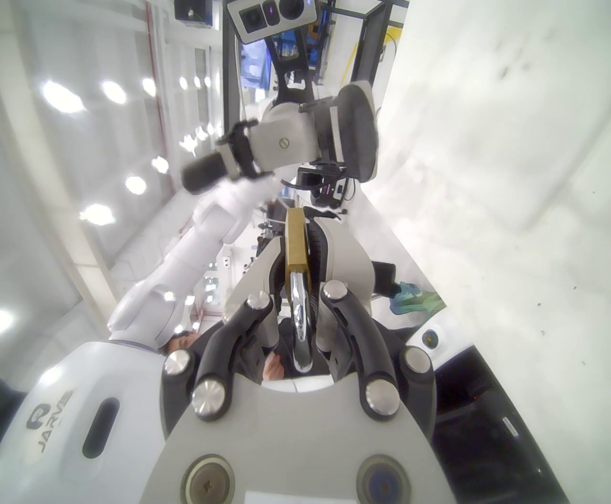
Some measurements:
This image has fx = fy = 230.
Input: Could you estimate how far point (184, 64) is from the camera, in m? Return JSON.
Output: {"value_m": 4.69}
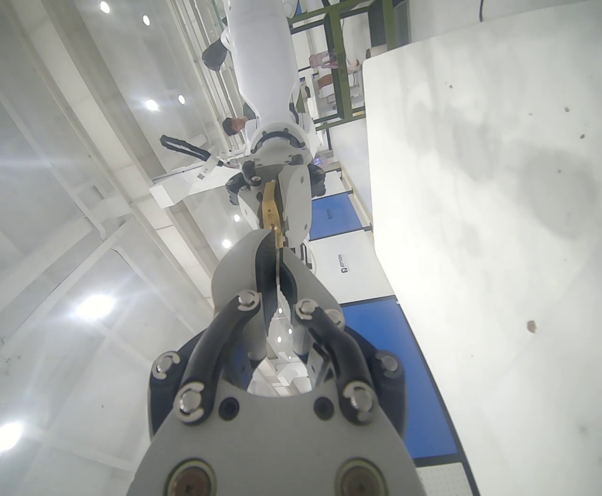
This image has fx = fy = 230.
Input: Could you estimate how far point (492, 338) is from the camera, in m? Return JSON.
Output: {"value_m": 0.25}
